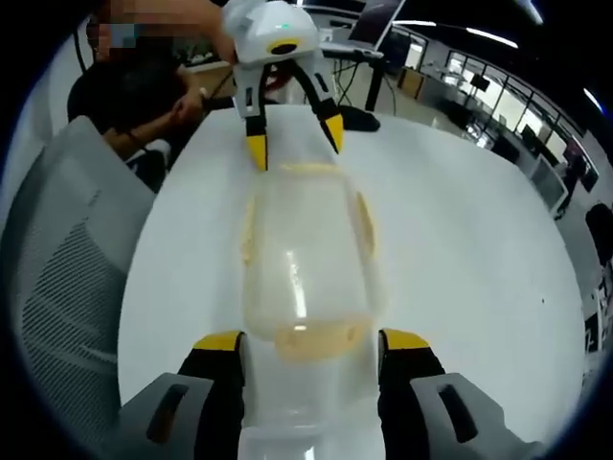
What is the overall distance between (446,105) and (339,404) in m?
5.072

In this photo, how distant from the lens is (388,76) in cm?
359.0

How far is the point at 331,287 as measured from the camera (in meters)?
0.160

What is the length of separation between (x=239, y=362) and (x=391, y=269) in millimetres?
146

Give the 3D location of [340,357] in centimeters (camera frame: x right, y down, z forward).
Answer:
(2.3, 8.9, 12.9)

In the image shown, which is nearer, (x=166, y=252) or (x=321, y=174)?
(x=166, y=252)

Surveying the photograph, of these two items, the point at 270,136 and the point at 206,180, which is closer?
the point at 206,180

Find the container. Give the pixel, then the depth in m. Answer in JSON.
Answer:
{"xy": [306, 259], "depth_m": 0.173}

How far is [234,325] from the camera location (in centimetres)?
13.6

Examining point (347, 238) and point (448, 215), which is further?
point (448, 215)

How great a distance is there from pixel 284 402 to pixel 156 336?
4.54 inches

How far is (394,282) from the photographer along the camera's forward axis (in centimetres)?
16.7

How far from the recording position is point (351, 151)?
0.276 m

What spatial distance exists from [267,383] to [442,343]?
0.492 ft

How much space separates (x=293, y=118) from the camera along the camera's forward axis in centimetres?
32.9

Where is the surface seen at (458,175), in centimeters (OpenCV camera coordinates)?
(27.7, -11.3, 29.2)

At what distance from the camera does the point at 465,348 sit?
5.10 inches

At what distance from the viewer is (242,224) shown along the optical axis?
187 millimetres
